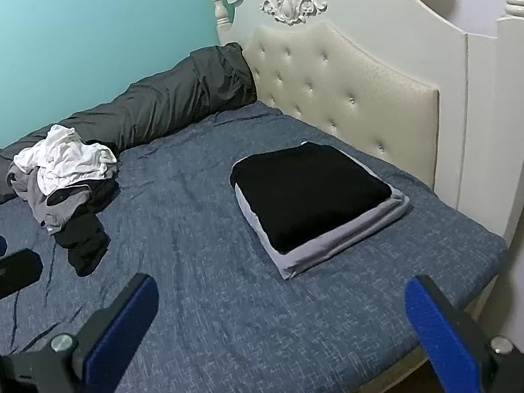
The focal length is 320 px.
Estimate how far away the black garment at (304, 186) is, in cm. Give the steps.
Actual size ≈ 22.8 cm
Edges: (253, 212), (354, 161)
Apparent size = sqrt((354 - 253)^2 + (212 - 161)^2) = 113 px
Depth = focal length * actual size / apparent size = 320 * 22.8 / 113 = 64.6 cm
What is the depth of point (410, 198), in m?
0.593
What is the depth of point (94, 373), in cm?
6.6
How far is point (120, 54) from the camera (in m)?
1.287
